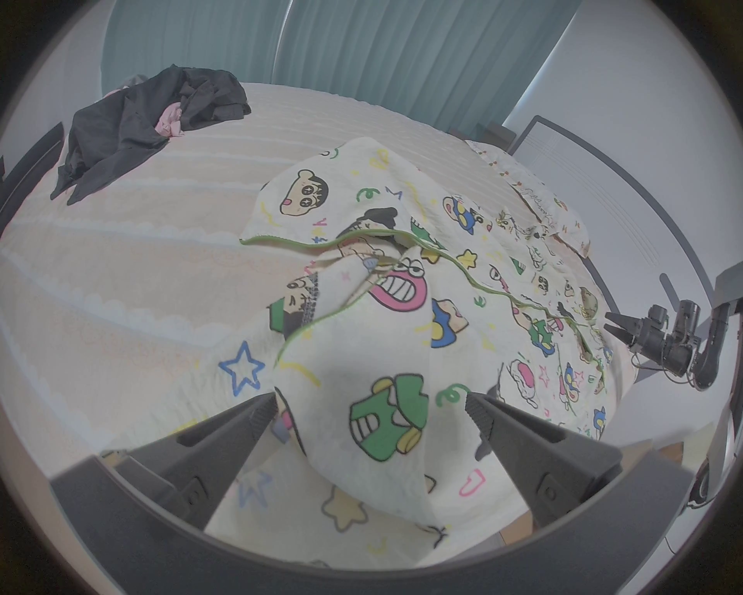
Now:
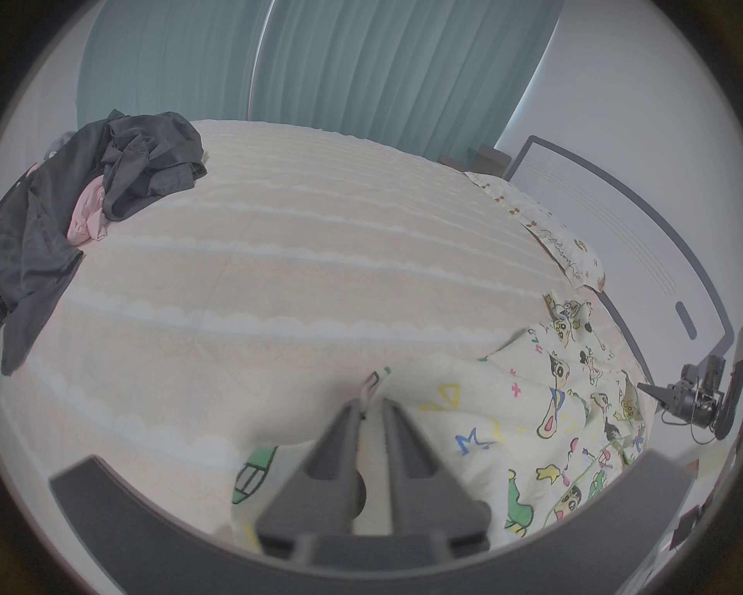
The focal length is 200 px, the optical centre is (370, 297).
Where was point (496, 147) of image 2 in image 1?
[504, 124]
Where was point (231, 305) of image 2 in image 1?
[275, 156]
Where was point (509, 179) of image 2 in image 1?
[511, 153]
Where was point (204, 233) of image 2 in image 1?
[258, 135]
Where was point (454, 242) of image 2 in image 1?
[423, 164]
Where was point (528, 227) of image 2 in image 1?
[513, 186]
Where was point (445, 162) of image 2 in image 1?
[454, 134]
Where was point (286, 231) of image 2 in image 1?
[307, 139]
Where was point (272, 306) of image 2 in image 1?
[297, 158]
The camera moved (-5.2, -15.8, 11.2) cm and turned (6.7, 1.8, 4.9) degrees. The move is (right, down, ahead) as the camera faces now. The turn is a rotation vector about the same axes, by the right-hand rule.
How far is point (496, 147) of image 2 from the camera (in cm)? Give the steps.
Match in image 1: (504, 124)
Lens distortion: too large to triangulate
Depth ≈ 109.8 cm
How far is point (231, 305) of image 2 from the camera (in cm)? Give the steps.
Match in image 1: (275, 156)
Lens distortion: too large to triangulate
Depth ≈ 12.3 cm
